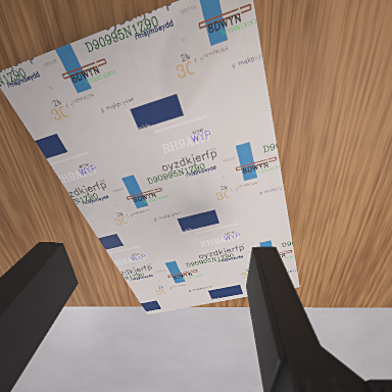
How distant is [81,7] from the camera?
0.122 metres

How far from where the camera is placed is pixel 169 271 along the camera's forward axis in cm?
16.0

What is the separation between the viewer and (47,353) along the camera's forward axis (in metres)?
0.284

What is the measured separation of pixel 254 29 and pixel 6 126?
164 mm

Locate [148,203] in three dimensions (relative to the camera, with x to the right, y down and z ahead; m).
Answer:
(-0.028, 0.005, 0.135)

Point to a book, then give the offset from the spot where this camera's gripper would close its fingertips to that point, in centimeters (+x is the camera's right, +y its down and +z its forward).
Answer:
[166, 147], offset (-0.1, -5.5, 2.3)

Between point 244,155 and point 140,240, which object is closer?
point 244,155

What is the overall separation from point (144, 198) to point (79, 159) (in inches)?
1.60

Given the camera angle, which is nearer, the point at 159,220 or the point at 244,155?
the point at 244,155

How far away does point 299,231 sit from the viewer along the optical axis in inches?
6.86

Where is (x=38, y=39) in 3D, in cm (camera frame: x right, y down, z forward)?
(-8.7, -8.8, 13.1)

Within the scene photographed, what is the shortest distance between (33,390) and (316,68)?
0.505 meters

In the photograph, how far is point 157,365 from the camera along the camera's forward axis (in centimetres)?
28.2

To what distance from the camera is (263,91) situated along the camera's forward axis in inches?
4.02

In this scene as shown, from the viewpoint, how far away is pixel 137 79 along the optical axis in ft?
0.345

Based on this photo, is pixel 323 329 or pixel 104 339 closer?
pixel 323 329

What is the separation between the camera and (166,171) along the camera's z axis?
125 millimetres

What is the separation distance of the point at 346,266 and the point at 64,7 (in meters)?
0.267
